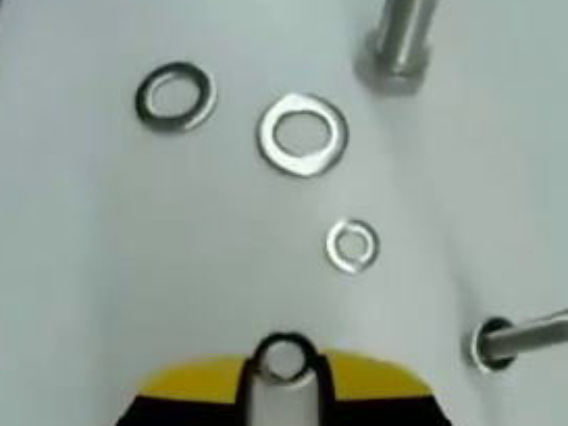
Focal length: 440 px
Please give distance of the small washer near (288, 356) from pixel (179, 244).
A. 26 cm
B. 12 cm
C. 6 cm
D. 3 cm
C
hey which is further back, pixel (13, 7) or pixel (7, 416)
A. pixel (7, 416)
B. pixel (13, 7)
B
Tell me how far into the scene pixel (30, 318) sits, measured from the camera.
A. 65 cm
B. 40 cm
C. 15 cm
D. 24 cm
C
